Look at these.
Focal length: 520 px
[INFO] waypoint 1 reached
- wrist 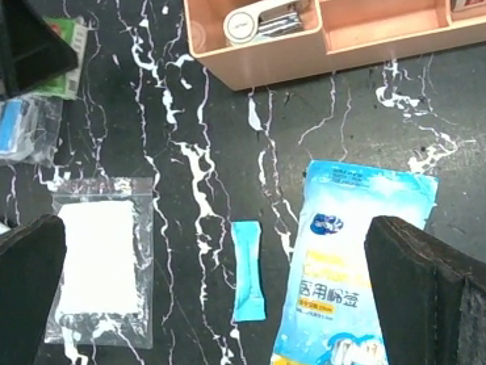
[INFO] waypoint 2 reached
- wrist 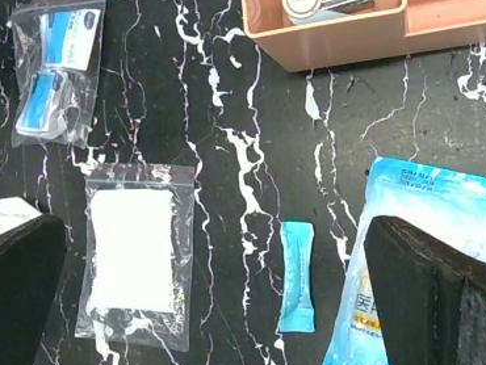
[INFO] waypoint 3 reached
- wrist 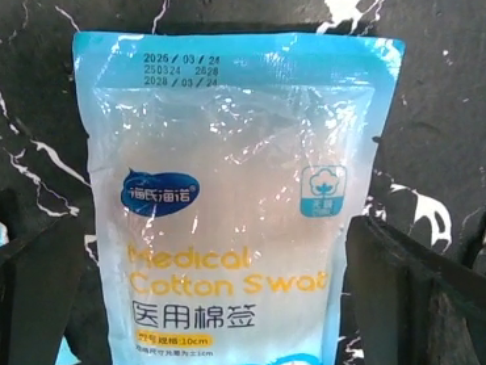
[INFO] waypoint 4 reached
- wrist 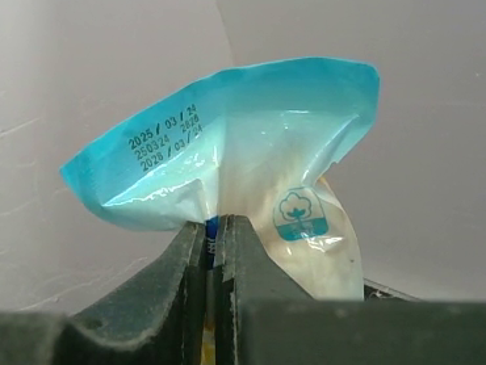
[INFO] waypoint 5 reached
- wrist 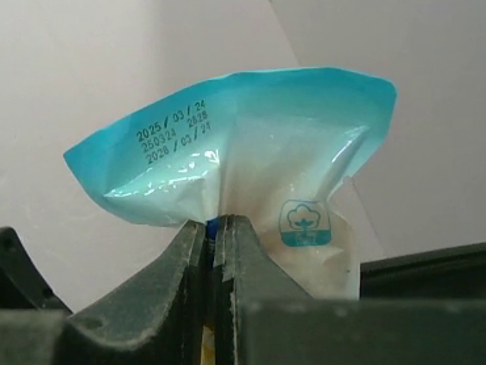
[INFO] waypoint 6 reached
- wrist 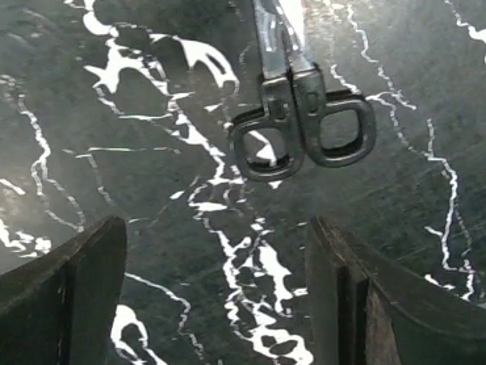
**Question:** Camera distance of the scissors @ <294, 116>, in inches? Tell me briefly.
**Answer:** Roughly 8.5 inches.

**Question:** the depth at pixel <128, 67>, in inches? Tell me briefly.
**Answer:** About 8.1 inches from the camera.

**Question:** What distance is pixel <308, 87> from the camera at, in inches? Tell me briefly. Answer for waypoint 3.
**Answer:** 5.8 inches or so.

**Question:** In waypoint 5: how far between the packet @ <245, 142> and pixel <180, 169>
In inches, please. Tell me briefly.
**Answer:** roughly 0.7 inches

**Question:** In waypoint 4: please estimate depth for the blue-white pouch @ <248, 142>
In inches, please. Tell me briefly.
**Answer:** It's 5.3 inches away.

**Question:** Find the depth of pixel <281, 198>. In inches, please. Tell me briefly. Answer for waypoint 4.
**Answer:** It's roughly 5.5 inches from the lens.

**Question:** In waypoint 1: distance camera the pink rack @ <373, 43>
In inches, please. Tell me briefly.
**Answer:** About 13.5 inches from the camera.

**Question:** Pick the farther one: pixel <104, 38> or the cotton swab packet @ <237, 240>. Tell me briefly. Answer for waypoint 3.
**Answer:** The cotton swab packet @ <237, 240> is farther.

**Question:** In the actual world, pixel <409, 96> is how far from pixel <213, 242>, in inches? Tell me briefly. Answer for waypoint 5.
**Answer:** Somewhere around 21.2 inches.

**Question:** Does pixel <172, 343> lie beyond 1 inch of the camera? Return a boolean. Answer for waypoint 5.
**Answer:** true

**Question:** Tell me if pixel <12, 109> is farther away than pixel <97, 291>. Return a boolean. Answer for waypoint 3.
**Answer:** false

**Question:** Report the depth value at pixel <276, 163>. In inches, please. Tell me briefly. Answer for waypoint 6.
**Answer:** 9.1 inches, roughly.

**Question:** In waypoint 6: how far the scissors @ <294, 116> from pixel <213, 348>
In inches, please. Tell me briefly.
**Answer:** Roughly 5.8 inches.

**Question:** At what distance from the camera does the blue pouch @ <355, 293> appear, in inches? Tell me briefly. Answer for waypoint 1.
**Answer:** Approximately 14.2 inches.

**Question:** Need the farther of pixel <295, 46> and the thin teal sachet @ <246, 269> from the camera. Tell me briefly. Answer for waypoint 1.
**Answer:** The thin teal sachet @ <246, 269>, by depth.

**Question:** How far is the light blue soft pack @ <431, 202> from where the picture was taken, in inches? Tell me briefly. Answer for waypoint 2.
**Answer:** 12.6 inches.

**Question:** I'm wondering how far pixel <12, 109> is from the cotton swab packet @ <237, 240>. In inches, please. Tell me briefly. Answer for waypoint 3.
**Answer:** 3.1 inches

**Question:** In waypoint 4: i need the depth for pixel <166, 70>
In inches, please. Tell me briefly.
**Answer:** Depth: 24.4 inches.

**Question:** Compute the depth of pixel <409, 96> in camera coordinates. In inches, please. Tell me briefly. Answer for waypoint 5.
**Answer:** Around 24.1 inches.

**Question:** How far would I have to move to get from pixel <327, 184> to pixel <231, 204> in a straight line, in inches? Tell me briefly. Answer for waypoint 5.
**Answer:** Roughly 1.0 inches.

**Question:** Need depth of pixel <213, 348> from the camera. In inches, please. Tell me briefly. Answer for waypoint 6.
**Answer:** Roughly 11.5 inches from the viewpoint.

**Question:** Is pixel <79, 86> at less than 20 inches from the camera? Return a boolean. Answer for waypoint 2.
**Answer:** true

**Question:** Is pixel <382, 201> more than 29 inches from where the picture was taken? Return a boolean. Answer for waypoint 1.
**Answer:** false

